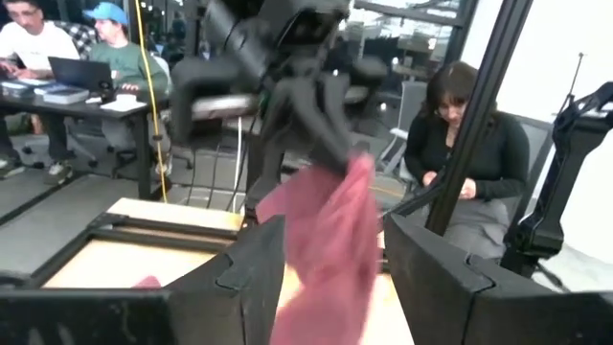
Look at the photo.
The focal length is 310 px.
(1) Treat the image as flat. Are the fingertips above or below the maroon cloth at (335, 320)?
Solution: The fingertips appear above the maroon cloth at (335, 320) in the image.
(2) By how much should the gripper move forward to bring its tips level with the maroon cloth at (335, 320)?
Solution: Looks like 36 millimeters.
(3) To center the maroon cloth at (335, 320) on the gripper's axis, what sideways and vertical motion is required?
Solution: You'd move 4 millimeters to the right and 77 millimeters down.
